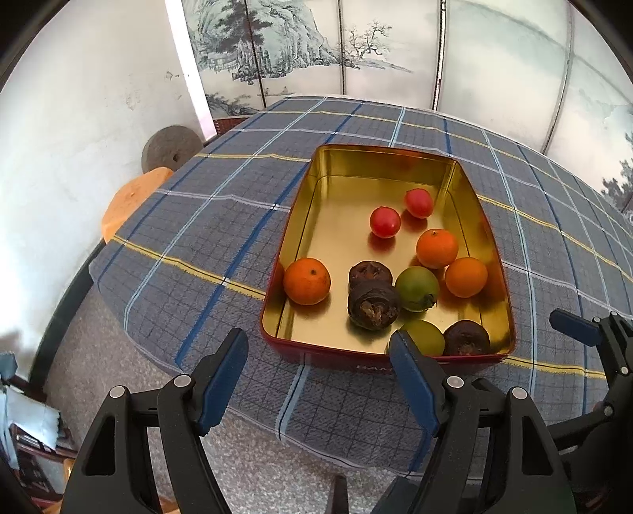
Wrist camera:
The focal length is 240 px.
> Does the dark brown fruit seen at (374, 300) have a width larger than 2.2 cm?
yes
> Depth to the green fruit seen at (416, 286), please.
17.1 cm
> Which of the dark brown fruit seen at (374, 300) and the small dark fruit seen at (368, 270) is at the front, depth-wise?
the dark brown fruit
